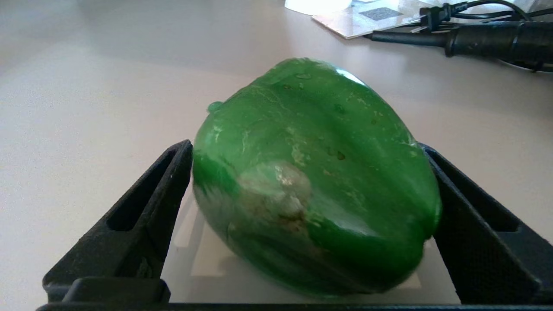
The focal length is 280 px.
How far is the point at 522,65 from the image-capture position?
0.24m

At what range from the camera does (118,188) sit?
17.2 cm

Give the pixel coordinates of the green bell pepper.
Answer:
(315, 181)

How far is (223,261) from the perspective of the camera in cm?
13.7

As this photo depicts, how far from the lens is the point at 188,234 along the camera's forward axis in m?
0.15

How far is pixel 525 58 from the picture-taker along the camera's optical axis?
230 mm

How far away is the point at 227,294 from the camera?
0.13 m

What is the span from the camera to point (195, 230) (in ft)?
0.48

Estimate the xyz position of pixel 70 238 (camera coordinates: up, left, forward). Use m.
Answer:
(-0.045, 0.113, 0.150)

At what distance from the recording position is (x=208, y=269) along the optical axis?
13.4 centimetres

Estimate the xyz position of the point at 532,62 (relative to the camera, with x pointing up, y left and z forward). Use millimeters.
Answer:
(79, -213, 230)
